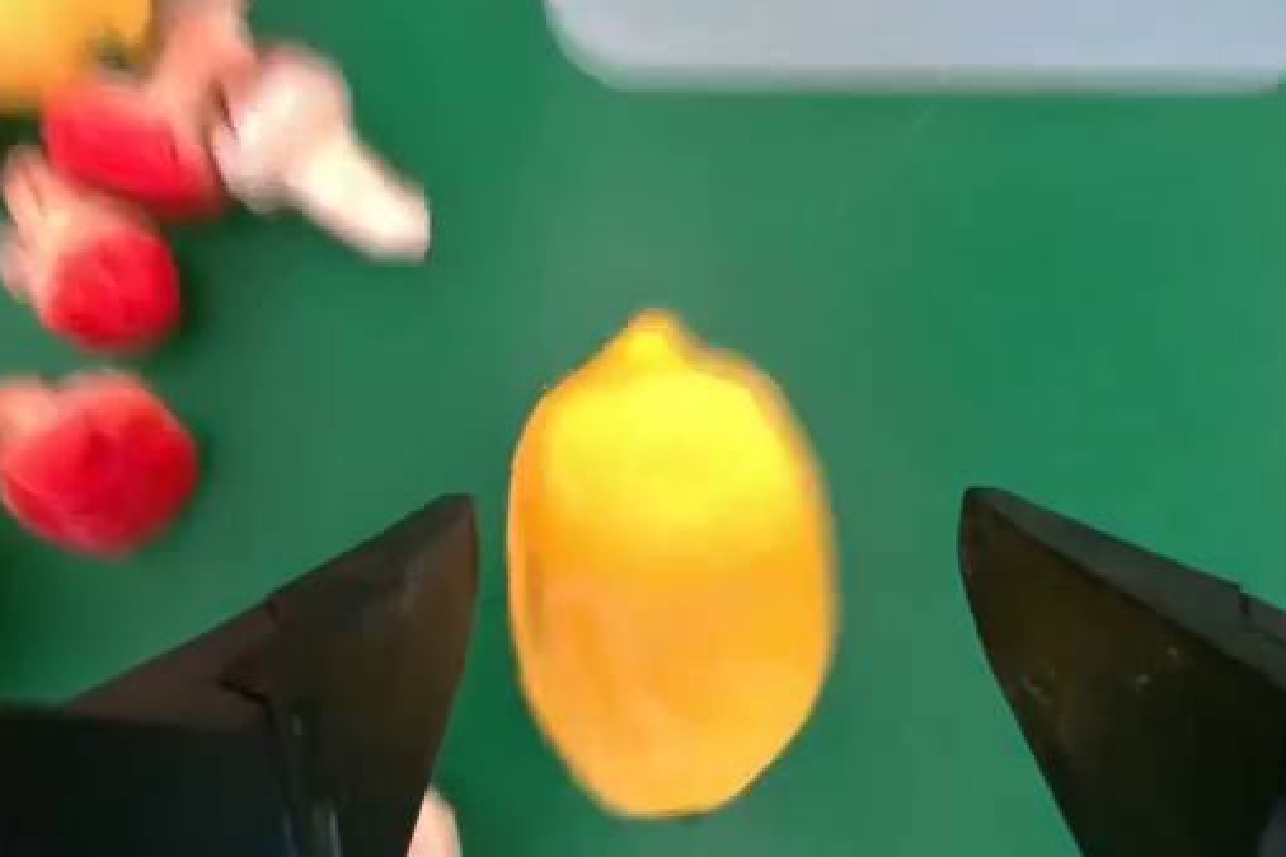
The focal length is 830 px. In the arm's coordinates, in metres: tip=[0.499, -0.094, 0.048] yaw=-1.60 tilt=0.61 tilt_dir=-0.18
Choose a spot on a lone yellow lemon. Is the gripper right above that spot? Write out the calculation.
Lone yellow lemon: at (667, 565)
Going straight down, the gripper lands at: (678, 553)
Error right in the image ≈ -0.002 m
Error up in the image ≈ -0.002 m
Image right, in the arm's axes = (cos(yaw), sin(yaw)) = (cos(-1.60), sin(-1.60)) = (-0.029, -1.000)
Image up, in the arm's axes = (-sin(yaw), cos(yaw)) = (1.000, -0.029)
Move = error right × image right + error up × image up = -0.002 × (-0.029, -1.000) + (-0.002) × (1.000, -0.029) = (-0.002, 0.002) m
Target = tip + move = (0.499, -0.094) + (-0.002, 0.002) = (0.497, -0.092) m
Distance to move = √((-0.002)² + 0.002²) = 0.003 m
Lined up (within 0.02 m)? 0.003 < 0.02, so yes
